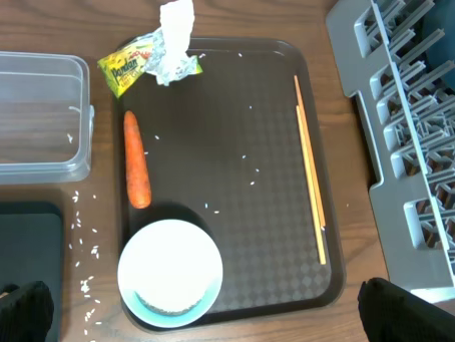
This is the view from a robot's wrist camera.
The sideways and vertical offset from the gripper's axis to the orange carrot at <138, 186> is 3 inches to the left and 4 inches down.
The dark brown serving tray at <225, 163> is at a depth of 18 inches.
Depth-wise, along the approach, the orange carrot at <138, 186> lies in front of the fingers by 11 inches.
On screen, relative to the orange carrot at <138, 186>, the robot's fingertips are lower.
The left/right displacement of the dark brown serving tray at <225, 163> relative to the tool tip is 1 inch to the right.
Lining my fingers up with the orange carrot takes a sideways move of 3 inches to the left.
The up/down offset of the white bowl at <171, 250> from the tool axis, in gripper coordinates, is 7 inches down.
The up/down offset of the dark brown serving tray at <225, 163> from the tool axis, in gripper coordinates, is 4 inches down.
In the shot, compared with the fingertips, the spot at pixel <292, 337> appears lower.
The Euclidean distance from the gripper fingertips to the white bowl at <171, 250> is 12 inches.
